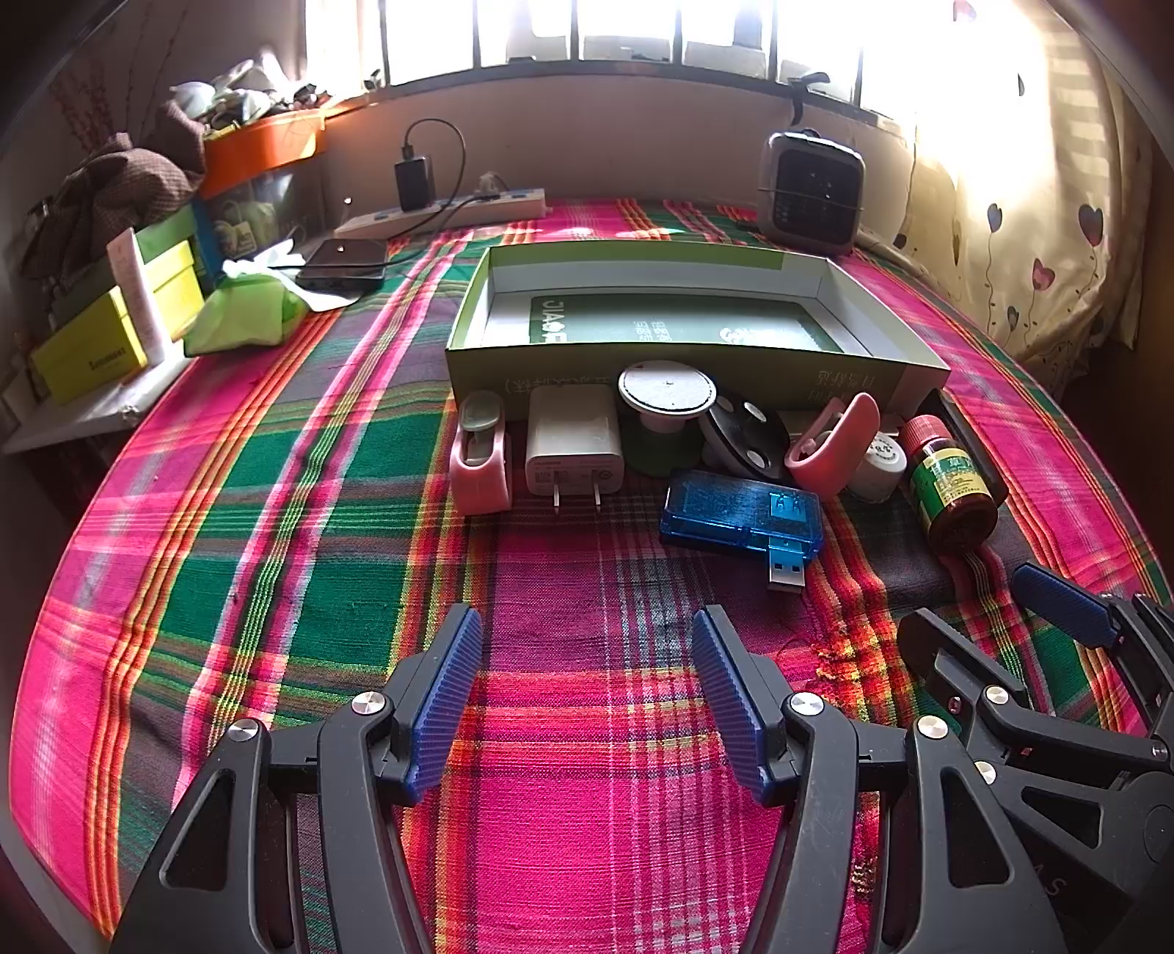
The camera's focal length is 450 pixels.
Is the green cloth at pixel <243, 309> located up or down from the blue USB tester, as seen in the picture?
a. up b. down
a. up
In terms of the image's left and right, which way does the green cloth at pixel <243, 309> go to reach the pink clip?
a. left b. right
b. right
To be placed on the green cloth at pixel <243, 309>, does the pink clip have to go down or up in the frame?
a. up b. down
a. up
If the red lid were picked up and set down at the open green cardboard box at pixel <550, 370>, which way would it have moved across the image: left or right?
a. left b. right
a. left
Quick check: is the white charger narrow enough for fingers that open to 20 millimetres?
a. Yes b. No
b. No
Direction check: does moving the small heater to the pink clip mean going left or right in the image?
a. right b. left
b. left
